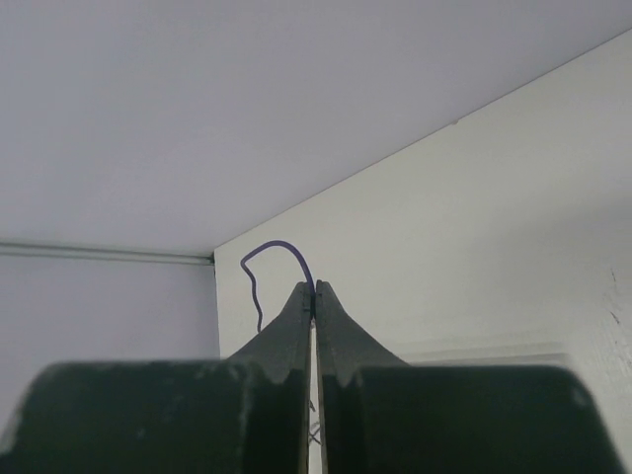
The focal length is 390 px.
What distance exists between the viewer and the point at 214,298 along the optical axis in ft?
3.47

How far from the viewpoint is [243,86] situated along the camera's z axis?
421 mm

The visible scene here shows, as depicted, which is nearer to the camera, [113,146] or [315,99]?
[315,99]

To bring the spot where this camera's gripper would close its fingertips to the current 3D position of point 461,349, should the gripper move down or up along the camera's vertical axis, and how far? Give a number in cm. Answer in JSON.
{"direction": "down", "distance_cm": 12.1}

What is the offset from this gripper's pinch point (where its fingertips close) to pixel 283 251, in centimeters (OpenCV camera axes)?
(-6.7, 0.1, 65.0)

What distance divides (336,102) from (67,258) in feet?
2.32

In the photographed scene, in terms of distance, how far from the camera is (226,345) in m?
0.94

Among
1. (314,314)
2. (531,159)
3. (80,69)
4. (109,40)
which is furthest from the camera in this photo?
(531,159)

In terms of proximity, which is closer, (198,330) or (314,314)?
(314,314)

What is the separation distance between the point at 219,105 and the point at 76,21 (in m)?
0.16

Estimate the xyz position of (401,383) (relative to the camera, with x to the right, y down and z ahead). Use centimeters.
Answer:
(0.7, 1.2, 3.2)

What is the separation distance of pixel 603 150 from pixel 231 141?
17.34 inches

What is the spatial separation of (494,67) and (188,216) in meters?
0.59

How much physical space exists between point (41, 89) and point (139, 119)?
97mm

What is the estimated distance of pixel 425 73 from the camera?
437 millimetres

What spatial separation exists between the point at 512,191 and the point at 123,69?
0.45 m

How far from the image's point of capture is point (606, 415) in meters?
0.38

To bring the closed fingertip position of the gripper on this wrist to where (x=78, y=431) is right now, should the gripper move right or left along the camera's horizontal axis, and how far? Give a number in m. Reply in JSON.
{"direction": "left", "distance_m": 0.018}

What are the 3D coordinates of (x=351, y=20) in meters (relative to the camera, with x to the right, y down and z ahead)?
(0.031, -0.205, 0.353)

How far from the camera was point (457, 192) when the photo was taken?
0.53 metres

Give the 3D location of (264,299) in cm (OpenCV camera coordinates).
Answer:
(-11.5, 12.4, 83.4)

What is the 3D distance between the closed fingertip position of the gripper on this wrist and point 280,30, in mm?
297

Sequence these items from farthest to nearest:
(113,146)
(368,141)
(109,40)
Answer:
1. (368,141)
2. (113,146)
3. (109,40)

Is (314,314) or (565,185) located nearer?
(314,314)

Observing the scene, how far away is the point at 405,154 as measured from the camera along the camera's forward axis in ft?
1.95

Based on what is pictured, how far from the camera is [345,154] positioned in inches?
23.65

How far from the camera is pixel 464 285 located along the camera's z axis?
50.5 centimetres
